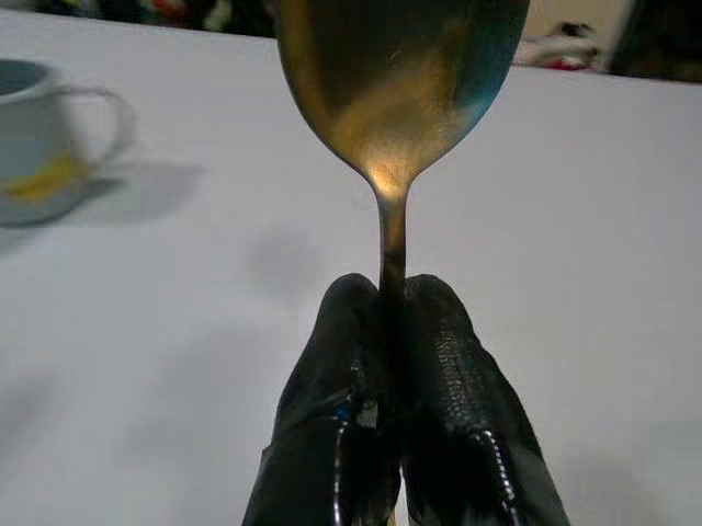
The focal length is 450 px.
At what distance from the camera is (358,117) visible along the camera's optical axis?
0.313 ft

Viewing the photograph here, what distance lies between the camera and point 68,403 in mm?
202

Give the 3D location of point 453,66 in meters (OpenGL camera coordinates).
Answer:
(0.022, 0.041, -0.096)

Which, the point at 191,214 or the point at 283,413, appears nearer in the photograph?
the point at 283,413

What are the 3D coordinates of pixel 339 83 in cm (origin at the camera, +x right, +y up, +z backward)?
(-0.2, 3.6, -9.3)

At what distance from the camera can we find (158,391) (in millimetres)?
207

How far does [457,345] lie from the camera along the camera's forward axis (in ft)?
0.229

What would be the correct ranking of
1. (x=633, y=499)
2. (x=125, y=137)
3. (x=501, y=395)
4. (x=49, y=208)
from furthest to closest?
(x=125, y=137) > (x=49, y=208) > (x=633, y=499) > (x=501, y=395)

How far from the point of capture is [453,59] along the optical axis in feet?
0.312

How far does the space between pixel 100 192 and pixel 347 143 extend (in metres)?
0.287

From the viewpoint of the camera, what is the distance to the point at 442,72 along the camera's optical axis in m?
0.096

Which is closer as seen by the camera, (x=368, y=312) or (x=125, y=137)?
(x=368, y=312)

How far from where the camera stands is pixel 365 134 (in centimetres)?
9.7

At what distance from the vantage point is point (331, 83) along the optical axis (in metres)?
0.093

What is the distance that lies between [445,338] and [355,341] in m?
0.014
